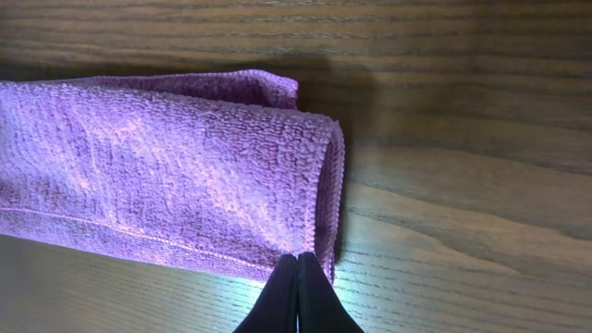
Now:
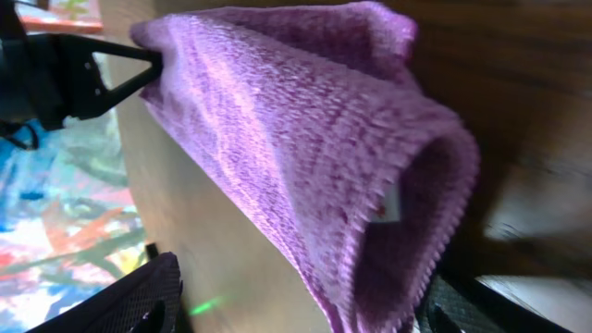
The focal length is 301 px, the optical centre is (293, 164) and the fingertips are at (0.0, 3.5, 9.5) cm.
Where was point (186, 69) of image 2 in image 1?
[48, 137]
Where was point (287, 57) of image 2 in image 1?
[218, 106]
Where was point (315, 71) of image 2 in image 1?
[250, 110]
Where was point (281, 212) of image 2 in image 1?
[210, 232]
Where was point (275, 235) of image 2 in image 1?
[208, 255]
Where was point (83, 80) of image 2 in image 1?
out of view
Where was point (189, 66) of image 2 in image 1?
[56, 132]
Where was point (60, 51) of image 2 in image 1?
out of view
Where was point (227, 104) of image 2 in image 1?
[122, 160]
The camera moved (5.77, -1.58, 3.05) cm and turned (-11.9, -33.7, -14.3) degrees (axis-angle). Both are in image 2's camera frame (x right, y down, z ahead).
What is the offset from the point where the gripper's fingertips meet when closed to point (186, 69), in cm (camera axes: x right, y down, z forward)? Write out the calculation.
Same point in image 1: (48, 137)
Lens distortion: small
Corrected for the turn = (48, 137) rotated by (11.9, 33.7, 14.3) degrees = (276, 54)
Disparity in x = 276 − 186 = 90 px
Pixels from centre = 276 − 293 = -17 px
Depth = (focal length × move right − pixels from centre × move ahead) ÷ disparity = (301 × 5.77 − (-17) × 3.05) ÷ 90 = (1736.77 − (-51.85)) ÷ 90 = 1788.62 ÷ 90 = 19.9 cm
Right of the camera = (x − centre x) × depth ÷ focal length = (186 − 293) × 19.9 ÷ 301 = -7.1 cm
Down from the camera = (y − centre y) × depth ÷ focal length = (69 − 164) × 19.9 ÷ 301 = -6.3 cm
From the fingertips = (right, down, depth) − fingertips = (-7.1, -6.3, 19.9) − (0.0, 3.5, 9.5) = (-7.1, -9.8, 10.4) cm
Between the fingers? no
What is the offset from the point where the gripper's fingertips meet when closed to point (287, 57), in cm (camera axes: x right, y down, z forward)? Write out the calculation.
Same point in image 1: (218, 106)
Lens distortion: small
Corrected for the turn = (218, 106) rotated by (11.9, 33.7, 14.3) degrees = (429, 37)
Disparity in x = 429 − 287 = 142 px
Pixels from centre = 429 − 293 = 136 px
Depth = (focal length × move right − pixels from centre × move ahead) ÷ disparity = (301 × 5.77 − 136 × 3.05) ÷ 142 = (1736.77 − 414.8) ÷ 142 = 1321.97 ÷ 142 = 9.3 cm
Right of the camera = (x − centre x) × depth ÷ focal length = (287 − 293) × 9.3 ÷ 301 = -0.2 cm
Down from the camera = (y − centre y) × depth ÷ focal length = (57 − 164) × 9.3 ÷ 301 = -3.3 cm
From the fingertips = (right, down, depth) − fingertips = (-0.2, -3.3, 9.3) − (0.0, 3.5, 9.5) = (-0.2, -6.8, -0.2) cm
Between the fingers? no
